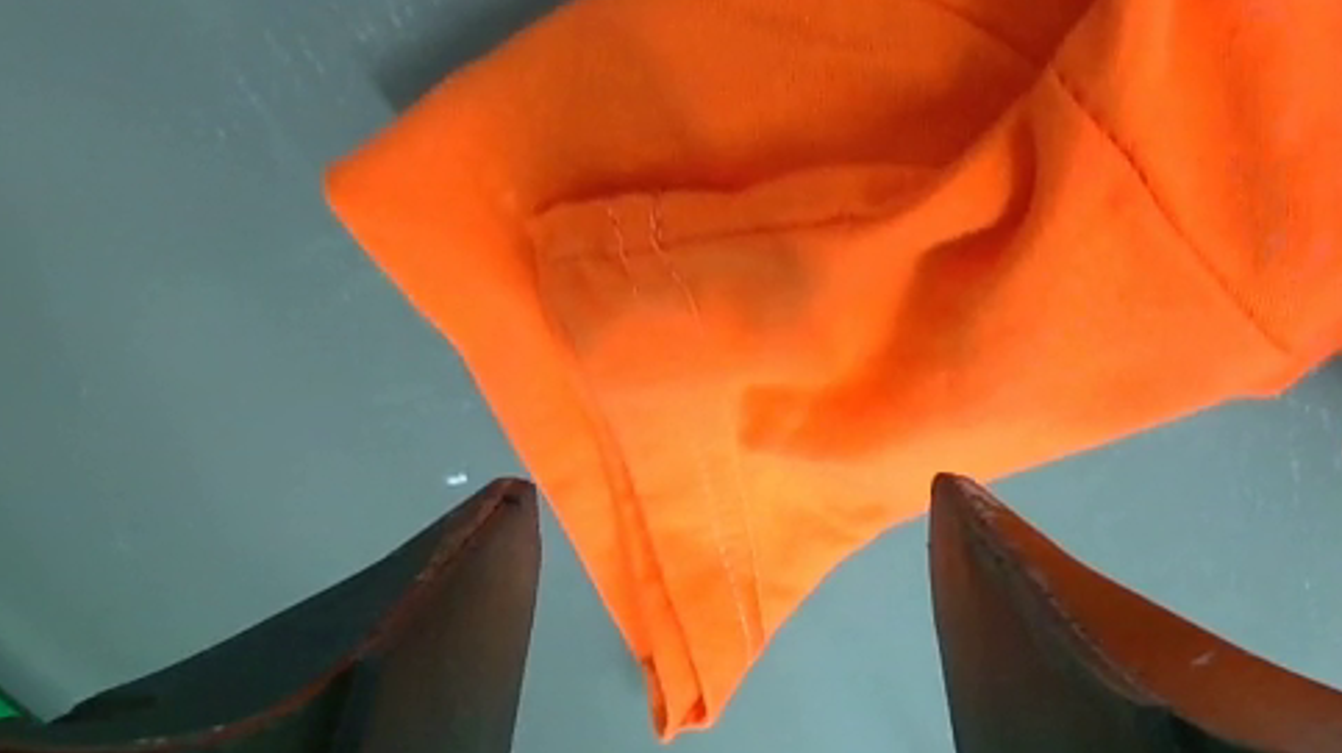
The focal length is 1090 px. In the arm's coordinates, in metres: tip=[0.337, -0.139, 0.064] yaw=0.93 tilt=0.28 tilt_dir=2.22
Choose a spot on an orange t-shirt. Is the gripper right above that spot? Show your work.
Orange t-shirt: at (1162, 76)
Where the gripper would land: (718, 395)
Error right in the picture ≈ 0.048 m
Error up in the picture ≈ 0.057 m
Picture right, in the arm's axes = (cos(yaw), sin(yaw)) = (cos(0.93), sin(0.93)) = (0.598, 0.802)
Picture up, in the arm's axes = (-sin(yaw), cos(yaw)) = (-0.802, 0.598)
Move = error right × picture right + error up × picture up = 0.048 × (0.598, 0.802) + 0.057 × (-0.802, 0.598) = (-0.017, 0.073) m
Target = tip + move = (0.337, -0.139) + (-0.017, 0.073) = (0.320, -0.066) m
Length of the move = √((-0.017)² + 0.073²) = 0.075 m
Lined up (within 0.02 m)? 0.075 ≥ 0.02, so no
